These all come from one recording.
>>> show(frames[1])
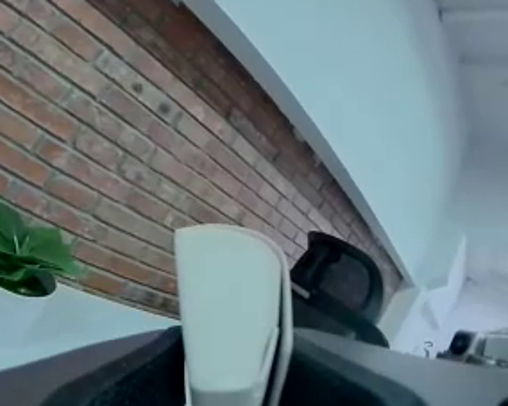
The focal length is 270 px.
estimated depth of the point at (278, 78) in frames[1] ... 69 centimetres
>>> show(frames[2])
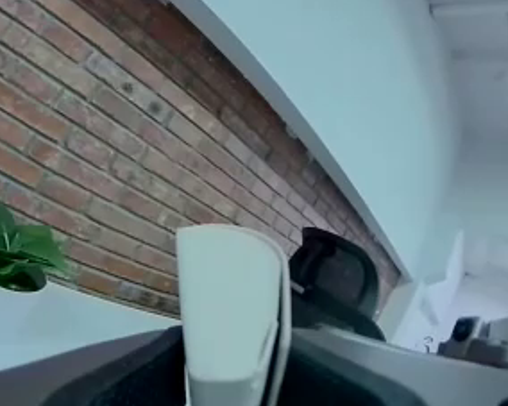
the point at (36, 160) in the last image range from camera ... 49 centimetres
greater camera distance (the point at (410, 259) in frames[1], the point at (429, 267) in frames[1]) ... The point at (429, 267) in frames[1]
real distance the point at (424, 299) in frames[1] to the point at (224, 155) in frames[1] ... 267 centimetres
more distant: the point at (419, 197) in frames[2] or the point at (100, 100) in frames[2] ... The point at (419, 197) in frames[2]
